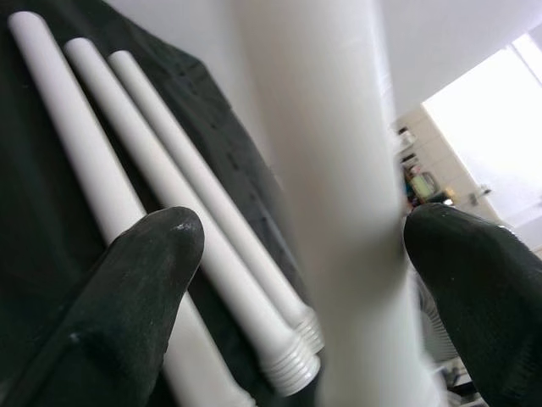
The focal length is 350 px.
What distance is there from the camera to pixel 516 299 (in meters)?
0.059

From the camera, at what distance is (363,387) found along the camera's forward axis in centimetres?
10.3

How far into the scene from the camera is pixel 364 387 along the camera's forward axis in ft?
0.338

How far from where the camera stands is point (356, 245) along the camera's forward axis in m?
0.089

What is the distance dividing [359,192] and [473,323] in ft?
0.120

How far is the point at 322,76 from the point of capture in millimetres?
76

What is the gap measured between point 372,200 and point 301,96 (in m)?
0.031

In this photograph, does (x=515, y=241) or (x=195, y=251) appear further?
(x=195, y=251)

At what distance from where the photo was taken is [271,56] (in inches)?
3.04

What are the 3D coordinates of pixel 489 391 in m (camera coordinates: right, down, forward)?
(0.042, 0.037, 0.068)

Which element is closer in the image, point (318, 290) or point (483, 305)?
point (483, 305)

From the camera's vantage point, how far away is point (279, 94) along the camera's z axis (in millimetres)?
80

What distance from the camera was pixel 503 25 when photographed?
35.34 inches

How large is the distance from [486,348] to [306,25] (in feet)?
0.247

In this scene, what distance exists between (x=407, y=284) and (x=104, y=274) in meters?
0.078

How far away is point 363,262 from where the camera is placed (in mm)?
91

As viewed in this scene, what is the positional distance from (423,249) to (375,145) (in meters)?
0.028

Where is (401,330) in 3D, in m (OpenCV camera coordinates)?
(0.037, 0.037, 0.099)

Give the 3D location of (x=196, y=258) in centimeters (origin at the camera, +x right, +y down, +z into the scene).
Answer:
(-2.2, 1.5, 9.4)

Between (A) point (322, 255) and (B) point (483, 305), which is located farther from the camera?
(A) point (322, 255)

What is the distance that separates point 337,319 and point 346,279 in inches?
0.56
